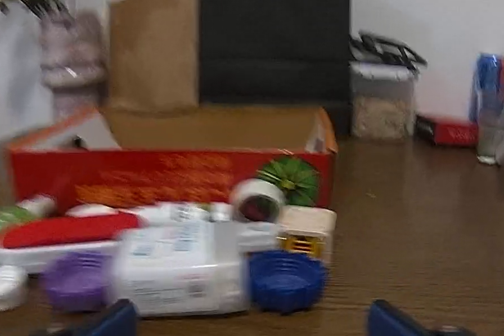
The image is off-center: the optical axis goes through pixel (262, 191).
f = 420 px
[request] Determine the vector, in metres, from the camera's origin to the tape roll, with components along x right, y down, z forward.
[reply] [0.002, -0.003, 0.354]
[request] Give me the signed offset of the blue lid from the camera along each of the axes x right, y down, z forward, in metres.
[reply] [0.021, 0.047, 0.257]
